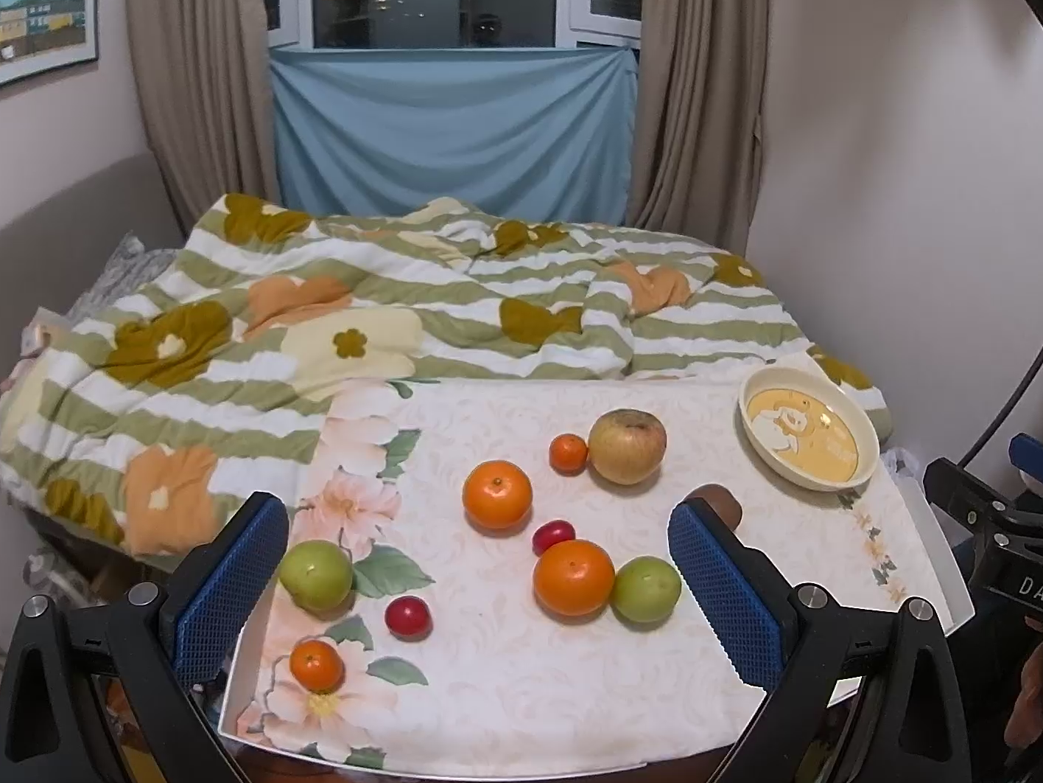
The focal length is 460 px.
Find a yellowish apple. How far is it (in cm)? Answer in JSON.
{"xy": [626, 446], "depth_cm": 37.0}
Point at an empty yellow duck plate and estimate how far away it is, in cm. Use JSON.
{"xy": [809, 439], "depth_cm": 43.0}
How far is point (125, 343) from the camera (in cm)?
74.8
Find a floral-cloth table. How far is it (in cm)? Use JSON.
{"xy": [558, 691], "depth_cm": 25.5}
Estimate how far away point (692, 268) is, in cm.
112.7
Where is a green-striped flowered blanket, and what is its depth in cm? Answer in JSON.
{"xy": [374, 330], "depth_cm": 86.7}
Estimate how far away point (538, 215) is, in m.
1.65
